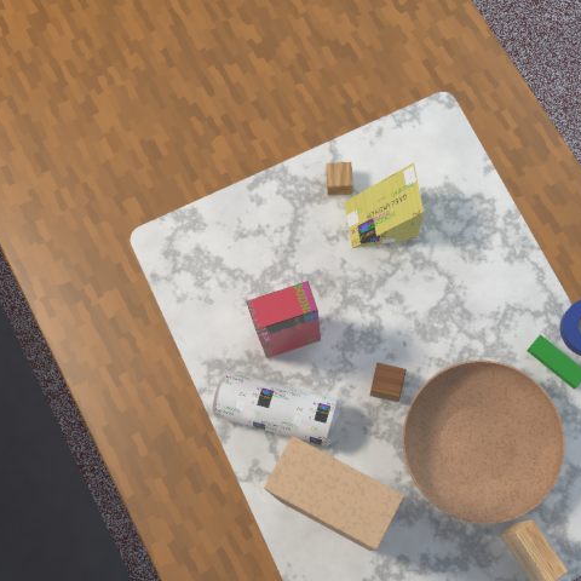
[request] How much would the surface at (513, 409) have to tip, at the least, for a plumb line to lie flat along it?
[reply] 66 degrees
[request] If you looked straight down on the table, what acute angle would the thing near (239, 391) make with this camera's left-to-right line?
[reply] 16 degrees
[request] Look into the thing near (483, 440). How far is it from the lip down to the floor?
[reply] 42 millimetres
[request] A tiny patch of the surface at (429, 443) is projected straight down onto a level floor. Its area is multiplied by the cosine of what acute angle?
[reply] 24 degrees
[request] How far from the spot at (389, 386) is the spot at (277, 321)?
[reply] 168 millimetres
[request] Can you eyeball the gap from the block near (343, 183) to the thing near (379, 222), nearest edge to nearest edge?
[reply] 7 millimetres
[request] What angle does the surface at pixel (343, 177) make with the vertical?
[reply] 90 degrees
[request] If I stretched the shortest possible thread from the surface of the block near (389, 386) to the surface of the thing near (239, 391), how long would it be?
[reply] 35 millimetres
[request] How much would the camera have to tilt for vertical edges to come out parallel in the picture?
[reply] 74 degrees
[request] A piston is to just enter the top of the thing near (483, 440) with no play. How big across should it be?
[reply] 171 millimetres
